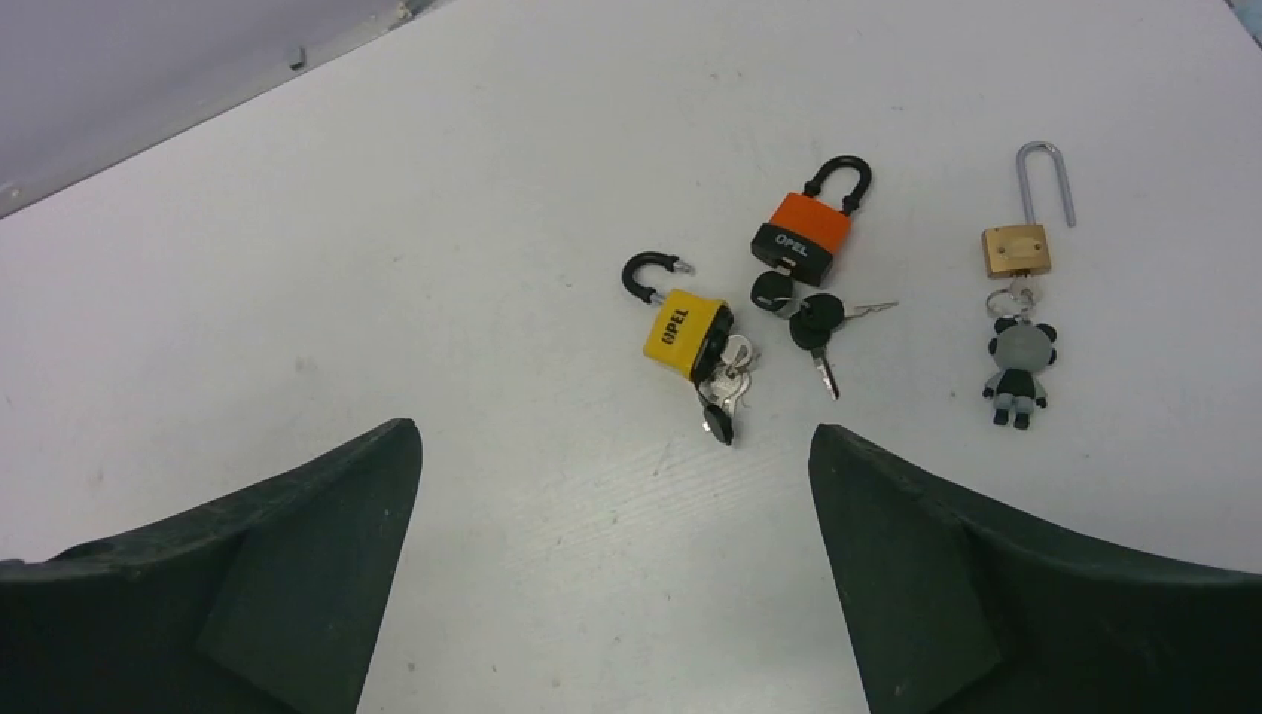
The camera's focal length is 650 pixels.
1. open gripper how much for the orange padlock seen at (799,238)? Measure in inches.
1.6in
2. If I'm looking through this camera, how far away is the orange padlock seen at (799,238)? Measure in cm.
36.7cm
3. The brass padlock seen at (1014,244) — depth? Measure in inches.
13.7in
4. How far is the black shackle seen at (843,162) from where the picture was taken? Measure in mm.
392mm
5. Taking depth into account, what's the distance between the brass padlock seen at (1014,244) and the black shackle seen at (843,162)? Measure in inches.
4.2in
